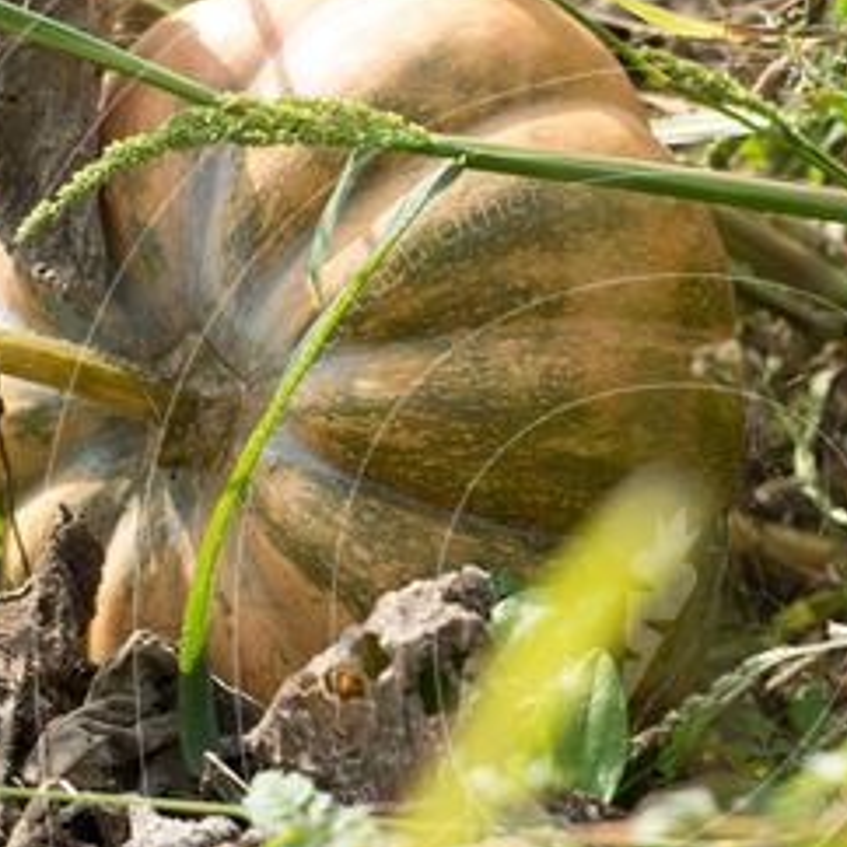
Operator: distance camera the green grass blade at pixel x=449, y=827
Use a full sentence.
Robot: The distance between the lens and the green grass blade at pixel x=449, y=827 is 103.6 centimetres.
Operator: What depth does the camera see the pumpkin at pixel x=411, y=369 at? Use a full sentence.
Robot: The distance between the lens and the pumpkin at pixel x=411, y=369 is 114.2 centimetres.
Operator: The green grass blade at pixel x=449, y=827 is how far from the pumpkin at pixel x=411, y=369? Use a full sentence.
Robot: distance from the pumpkin at pixel x=411, y=369 to the green grass blade at pixel x=449, y=827 is roughly 16.1 centimetres
